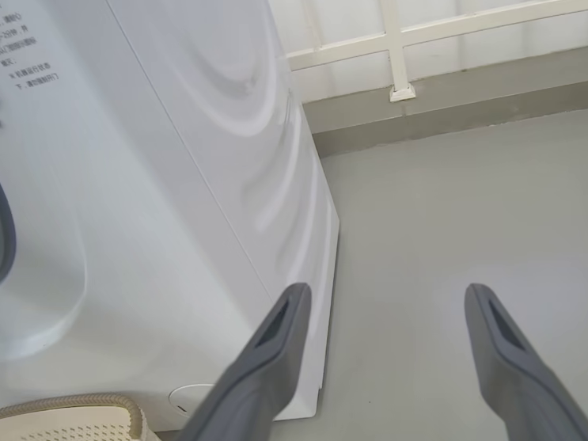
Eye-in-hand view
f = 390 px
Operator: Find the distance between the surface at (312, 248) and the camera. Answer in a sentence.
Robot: From where the picture was taken, the surface at (312, 248) is about 578 millimetres away.
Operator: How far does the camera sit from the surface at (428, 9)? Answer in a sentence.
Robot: In this image, the depth of the surface at (428, 9) is roughly 935 millimetres.
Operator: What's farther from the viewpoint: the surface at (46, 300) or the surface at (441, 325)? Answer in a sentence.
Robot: When the surface at (46, 300) and the surface at (441, 325) are compared by camera distance, the farther is the surface at (441, 325).
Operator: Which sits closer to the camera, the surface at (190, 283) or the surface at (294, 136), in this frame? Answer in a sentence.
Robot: The nearer to the camera, of the surface at (190, 283) and the surface at (294, 136), is the surface at (190, 283).
